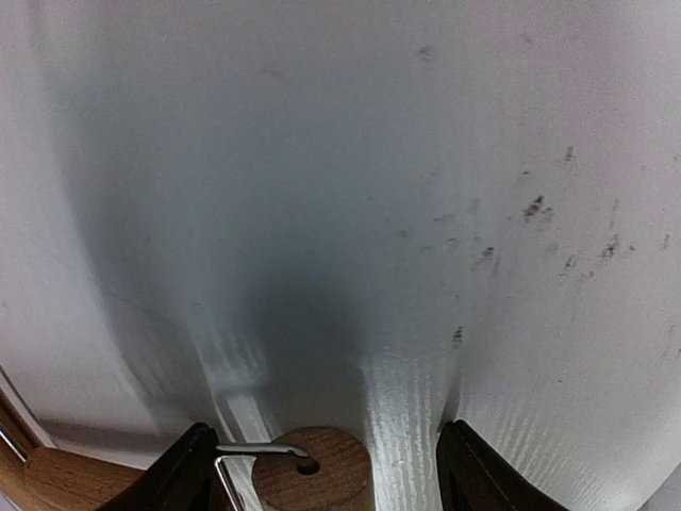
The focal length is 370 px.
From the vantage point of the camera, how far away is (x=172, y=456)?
73 millimetres

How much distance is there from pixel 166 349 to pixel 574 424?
0.14 m

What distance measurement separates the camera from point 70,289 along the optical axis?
79 mm

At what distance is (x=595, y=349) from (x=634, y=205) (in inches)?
1.76

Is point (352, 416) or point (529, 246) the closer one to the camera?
point (529, 246)

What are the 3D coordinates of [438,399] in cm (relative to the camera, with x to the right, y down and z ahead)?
(2.9, 4.0, 9.4)

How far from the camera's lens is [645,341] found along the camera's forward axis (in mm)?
88

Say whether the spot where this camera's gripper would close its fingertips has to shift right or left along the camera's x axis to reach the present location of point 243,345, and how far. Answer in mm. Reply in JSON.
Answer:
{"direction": "left", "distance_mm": 24}

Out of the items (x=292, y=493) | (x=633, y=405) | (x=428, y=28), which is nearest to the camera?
(x=428, y=28)

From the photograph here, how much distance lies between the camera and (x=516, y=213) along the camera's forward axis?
0.07 metres

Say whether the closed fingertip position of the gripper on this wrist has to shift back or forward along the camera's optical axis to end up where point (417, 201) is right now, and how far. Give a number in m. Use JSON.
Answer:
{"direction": "back", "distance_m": 0.024}

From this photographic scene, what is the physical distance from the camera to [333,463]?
0.09 meters

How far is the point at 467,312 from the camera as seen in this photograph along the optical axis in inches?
3.19

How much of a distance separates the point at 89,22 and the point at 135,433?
12.2 cm

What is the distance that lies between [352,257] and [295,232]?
0.01 metres

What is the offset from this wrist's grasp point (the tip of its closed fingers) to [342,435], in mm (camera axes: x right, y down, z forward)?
(0, -1, 1)

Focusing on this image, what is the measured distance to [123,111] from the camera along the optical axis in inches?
2.41

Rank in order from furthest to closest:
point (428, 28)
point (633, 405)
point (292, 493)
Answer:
point (633, 405)
point (292, 493)
point (428, 28)

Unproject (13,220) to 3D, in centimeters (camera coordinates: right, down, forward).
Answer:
(-8.4, -0.9, 7.1)

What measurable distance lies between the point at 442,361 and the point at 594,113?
69mm

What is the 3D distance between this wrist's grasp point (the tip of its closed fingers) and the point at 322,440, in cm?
0.5

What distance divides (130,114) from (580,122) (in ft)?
0.30

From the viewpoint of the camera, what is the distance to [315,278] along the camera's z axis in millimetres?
77

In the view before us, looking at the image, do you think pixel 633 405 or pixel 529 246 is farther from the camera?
pixel 633 405

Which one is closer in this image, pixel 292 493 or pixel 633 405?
pixel 292 493

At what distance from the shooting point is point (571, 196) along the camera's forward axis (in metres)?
0.07

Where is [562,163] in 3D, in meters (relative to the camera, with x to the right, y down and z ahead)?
(0.048, -0.019, 0.065)
